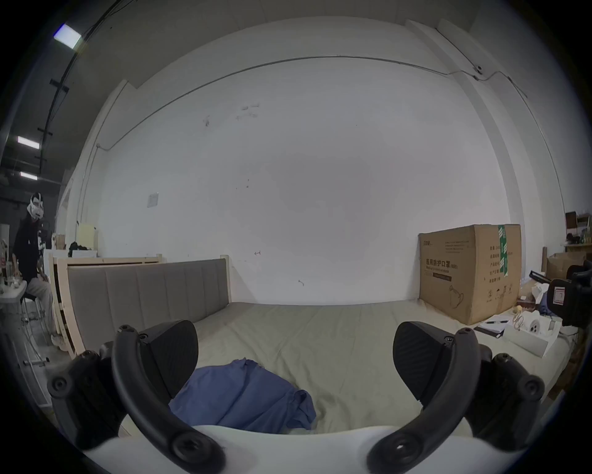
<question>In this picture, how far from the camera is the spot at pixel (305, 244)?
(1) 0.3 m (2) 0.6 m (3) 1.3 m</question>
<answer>3</answer>
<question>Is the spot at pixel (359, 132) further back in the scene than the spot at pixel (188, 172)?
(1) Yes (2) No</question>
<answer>2</answer>
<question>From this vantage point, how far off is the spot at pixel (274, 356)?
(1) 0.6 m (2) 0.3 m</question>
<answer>1</answer>
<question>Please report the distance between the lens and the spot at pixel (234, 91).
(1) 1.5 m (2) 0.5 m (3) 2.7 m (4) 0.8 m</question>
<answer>1</answer>
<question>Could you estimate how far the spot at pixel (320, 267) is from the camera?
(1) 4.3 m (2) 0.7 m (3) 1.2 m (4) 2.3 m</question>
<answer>3</answer>
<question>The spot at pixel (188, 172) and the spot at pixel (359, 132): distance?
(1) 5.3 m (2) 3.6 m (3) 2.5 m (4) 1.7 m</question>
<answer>4</answer>
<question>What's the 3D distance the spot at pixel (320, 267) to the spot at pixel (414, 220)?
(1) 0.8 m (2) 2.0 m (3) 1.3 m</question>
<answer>1</answer>
